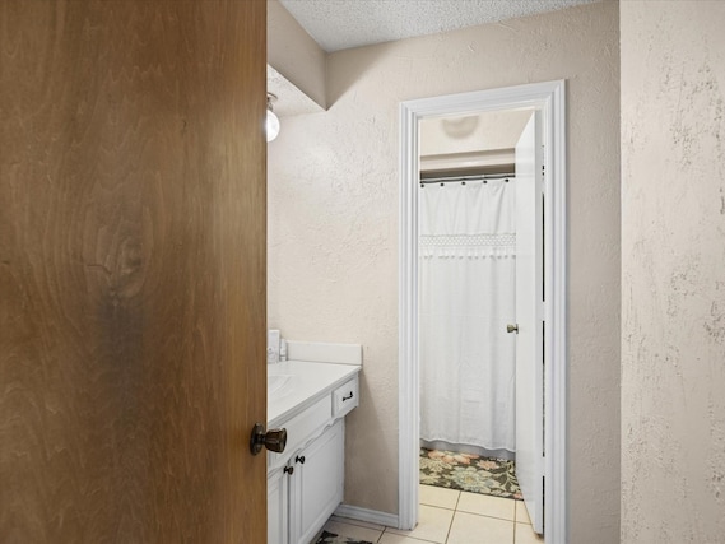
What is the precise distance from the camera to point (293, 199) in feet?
7.53

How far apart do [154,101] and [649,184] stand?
3.06 feet

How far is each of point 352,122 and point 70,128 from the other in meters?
1.80

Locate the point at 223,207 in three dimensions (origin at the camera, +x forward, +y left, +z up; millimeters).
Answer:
(746, 239, 112)

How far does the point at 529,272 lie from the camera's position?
2.09m

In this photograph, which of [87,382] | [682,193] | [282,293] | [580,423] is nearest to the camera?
[87,382]

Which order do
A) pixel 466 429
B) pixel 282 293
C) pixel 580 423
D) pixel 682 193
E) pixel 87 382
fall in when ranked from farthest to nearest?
pixel 466 429 → pixel 282 293 → pixel 580 423 → pixel 682 193 → pixel 87 382

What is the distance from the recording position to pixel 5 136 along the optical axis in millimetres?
409

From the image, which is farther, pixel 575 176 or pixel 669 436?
pixel 575 176

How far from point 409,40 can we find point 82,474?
215 centimetres

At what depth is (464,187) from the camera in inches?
117

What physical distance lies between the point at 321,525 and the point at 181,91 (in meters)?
1.90

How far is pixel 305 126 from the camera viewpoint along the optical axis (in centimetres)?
226

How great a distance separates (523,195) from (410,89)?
0.83 meters

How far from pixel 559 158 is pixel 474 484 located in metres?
1.89

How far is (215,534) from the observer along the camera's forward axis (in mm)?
726

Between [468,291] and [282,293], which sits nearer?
[282,293]

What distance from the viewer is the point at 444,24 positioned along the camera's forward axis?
6.42 ft

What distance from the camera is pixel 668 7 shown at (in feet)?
2.51

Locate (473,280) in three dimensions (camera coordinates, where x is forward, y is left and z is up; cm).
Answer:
(295, -77, -6)

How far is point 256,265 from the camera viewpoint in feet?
2.79

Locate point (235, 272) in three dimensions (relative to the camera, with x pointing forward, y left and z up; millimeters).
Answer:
(781, 229, 0)

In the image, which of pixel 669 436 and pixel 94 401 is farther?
pixel 669 436
